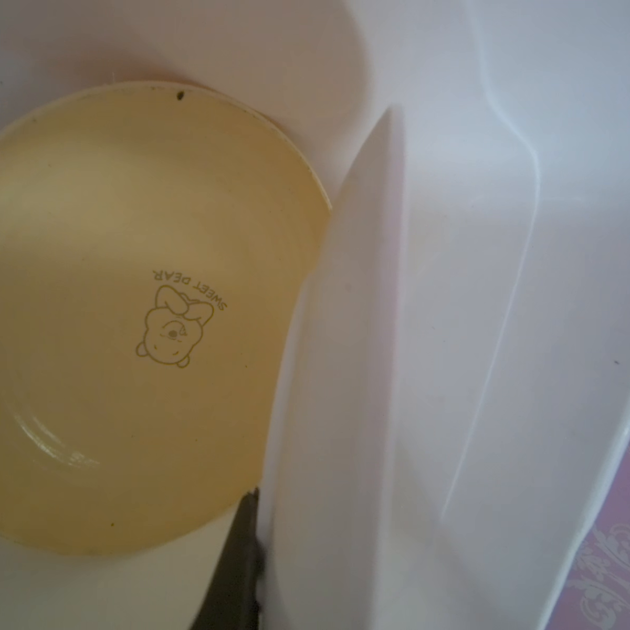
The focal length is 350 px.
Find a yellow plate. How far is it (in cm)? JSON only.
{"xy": [112, 250], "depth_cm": 15.0}
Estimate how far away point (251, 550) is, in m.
0.07
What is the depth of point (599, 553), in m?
0.63
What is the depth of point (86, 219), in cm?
13.8
